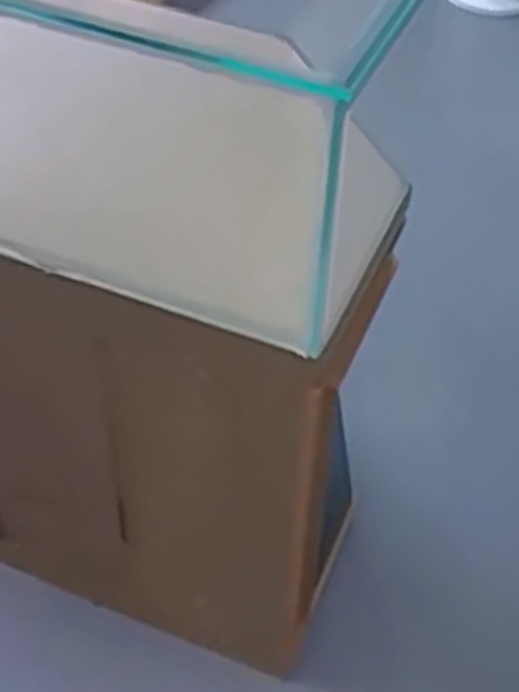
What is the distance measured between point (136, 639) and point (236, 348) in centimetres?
65.8

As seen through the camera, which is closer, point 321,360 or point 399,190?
point 321,360

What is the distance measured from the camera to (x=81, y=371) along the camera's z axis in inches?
44.92

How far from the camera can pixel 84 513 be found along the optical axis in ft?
4.555

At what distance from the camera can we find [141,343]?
3.412ft

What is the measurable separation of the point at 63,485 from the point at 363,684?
514 millimetres

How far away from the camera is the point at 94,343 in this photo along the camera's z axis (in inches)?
43.15

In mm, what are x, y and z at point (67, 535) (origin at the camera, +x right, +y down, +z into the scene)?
(-272, 267, 1431)

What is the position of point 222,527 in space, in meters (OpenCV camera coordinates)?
(-0.044, 0.218, 1.207)

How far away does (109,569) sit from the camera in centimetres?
141.3

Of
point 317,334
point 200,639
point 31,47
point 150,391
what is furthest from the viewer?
point 200,639

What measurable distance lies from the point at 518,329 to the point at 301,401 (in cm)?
158.3

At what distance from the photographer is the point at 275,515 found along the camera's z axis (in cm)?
115.0

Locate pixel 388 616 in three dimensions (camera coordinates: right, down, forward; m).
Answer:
(0.193, 0.399, 1.480)

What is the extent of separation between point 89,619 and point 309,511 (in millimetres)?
479

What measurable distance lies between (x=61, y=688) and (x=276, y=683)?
0.325m

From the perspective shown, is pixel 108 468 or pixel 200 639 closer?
pixel 108 468

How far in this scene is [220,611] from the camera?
4.423ft

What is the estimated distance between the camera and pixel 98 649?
1.475m

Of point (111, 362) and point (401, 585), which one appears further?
point (401, 585)

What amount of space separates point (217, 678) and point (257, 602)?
6.65 inches

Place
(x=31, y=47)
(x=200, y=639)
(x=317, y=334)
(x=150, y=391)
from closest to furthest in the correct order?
1. (x=317, y=334)
2. (x=150, y=391)
3. (x=31, y=47)
4. (x=200, y=639)

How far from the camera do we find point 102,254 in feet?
3.187
